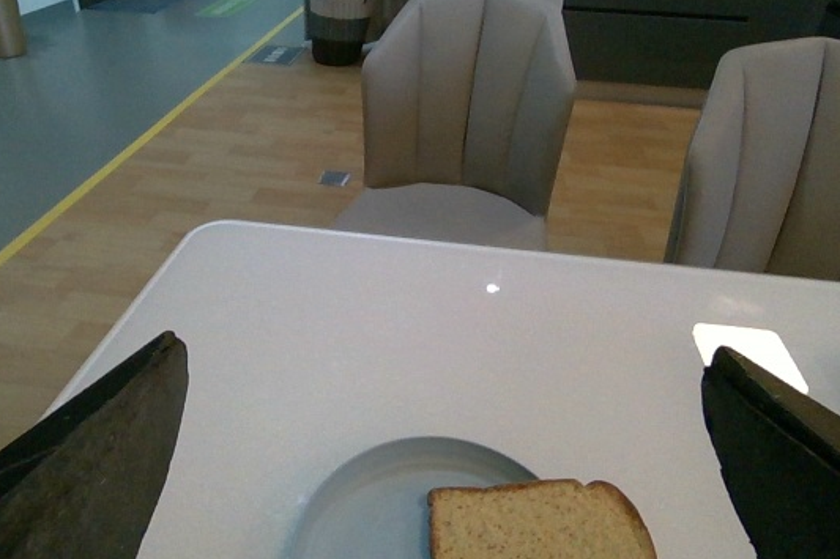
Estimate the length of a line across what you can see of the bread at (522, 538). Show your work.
Real size ~ 13.6 cm
Endpoints: (431, 538), (650, 538)
Size in the image = 650 - 431 = 219 px
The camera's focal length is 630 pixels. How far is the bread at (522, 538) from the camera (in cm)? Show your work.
Distance from the camera = focal length * real size / size in the image = 630 * 13.6 / 219 = 39.1 cm
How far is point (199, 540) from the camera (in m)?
0.44
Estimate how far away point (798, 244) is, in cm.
111.7
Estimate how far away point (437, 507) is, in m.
0.43
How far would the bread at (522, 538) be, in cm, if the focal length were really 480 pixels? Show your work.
Distance from the camera = focal length * real size / size in the image = 480 * 13.6 / 219 = 29.8 cm
